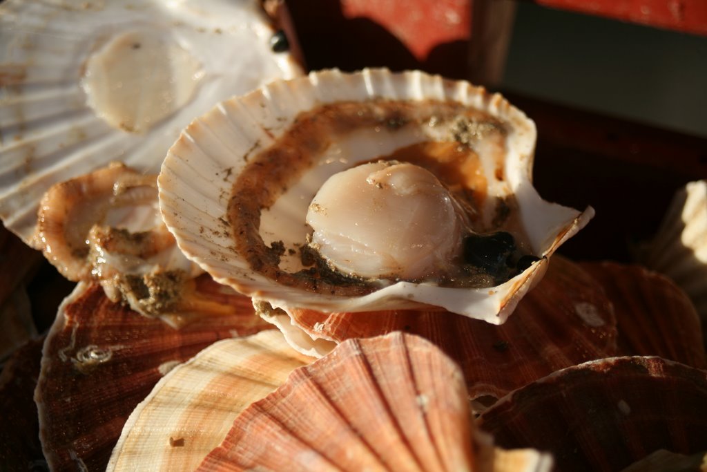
[request] How far off is the brown shell @ 504,347 from whoever took this picture, in cm? Tell me briefly.
[reply] The distance from the camera to the brown shell @ 504,347 is 25.4 centimeters.
[request] how far away is the open scallop shell @ 327,154 from the camera in this shot
Give it in cm. Tell me briefly.
[reply] In this image, the depth of the open scallop shell @ 327,154 is roughly 27.2 centimeters.
[request] For the log: distance between the spot at pixel 584,117 and the brown shell @ 504,347, in cm? Tell me briefly.
[reply] distance from the spot at pixel 584,117 to the brown shell @ 504,347 is roughly 10.7 centimeters
[request] What's the depth to the spot at pixel 584,117, in cm? Tell me briefly.
[reply] The distance between the lens and the spot at pixel 584,117 is 32.6 centimeters.
[request] Depth reading at the spot at pixel 165,310, in cm? Tell me briefly.
[reply] Measured from the camera, the spot at pixel 165,310 is 27.2 centimeters away.
[request] Compute the depth of the spot at pixel 502,363 in camera coordinates. Give it in cm. Tell me briefly.
[reply] Seen from the camera, the spot at pixel 502,363 lies at a depth of 25.1 centimeters.
[request] Distance from camera to the spot at pixel 640,376: does it exceed 40 centimeters? Answer yes or no.
[reply] No.
